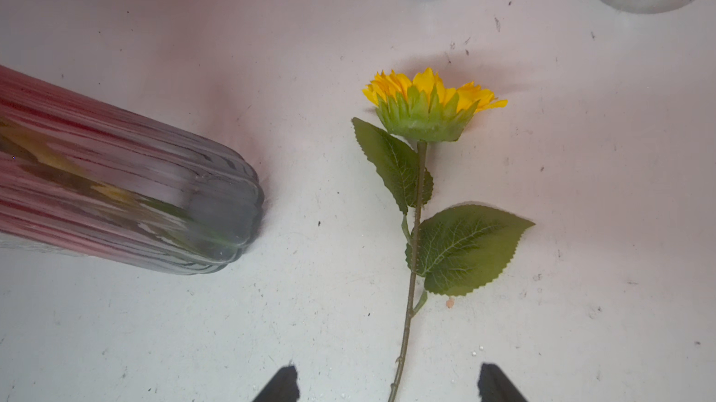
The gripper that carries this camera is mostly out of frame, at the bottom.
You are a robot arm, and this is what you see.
how much do we translate the arm in the plane normal to the approach direction to target the green stem @ (422,145) Right 0.021 m, up 0.024 m
how much do we translate the arm in the plane normal to the approach direction to target the small sunflower Right 0.019 m, up 0.051 m
Which way to the leaf @ (468,239) from the tool tip, left or right? Right
how far ahead along the gripper direction is the green stem @ (422,145) 0.160 m
